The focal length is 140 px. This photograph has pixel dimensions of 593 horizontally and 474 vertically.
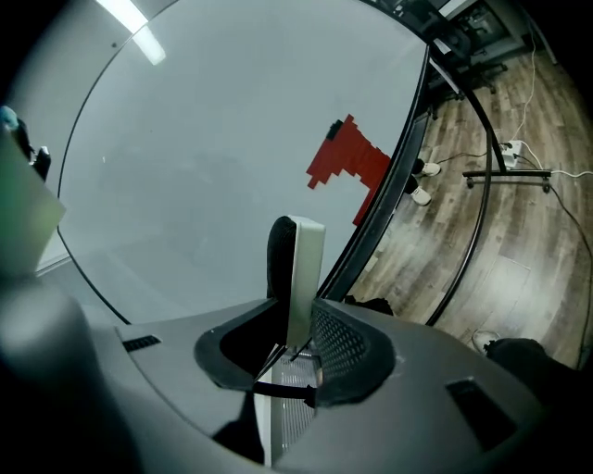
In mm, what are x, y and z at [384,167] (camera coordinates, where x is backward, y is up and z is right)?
(-163, 94, 121)

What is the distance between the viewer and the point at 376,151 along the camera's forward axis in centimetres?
15.8

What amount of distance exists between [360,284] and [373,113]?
3.909 feet

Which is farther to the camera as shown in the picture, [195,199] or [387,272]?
[387,272]

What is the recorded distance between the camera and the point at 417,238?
788 millimetres

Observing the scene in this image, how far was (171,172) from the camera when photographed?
13.7cm

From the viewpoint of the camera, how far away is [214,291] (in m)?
0.176

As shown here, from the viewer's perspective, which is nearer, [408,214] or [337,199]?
[337,199]

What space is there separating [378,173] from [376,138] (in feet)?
0.164

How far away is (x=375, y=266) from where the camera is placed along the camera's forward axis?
102.9cm

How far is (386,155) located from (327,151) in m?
0.089

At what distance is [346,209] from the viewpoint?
0.171 meters

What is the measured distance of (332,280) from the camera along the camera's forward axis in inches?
7.28

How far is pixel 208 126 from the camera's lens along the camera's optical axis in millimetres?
131

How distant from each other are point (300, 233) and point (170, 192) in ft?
0.595

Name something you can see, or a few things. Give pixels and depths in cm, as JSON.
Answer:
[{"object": "eraser", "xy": [301, 269], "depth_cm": 9.5}, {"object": "whiteboard", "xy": [214, 158], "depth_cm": 14.1}]

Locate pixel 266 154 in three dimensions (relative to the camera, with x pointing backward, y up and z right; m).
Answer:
(-0.147, 0.094, -0.034)
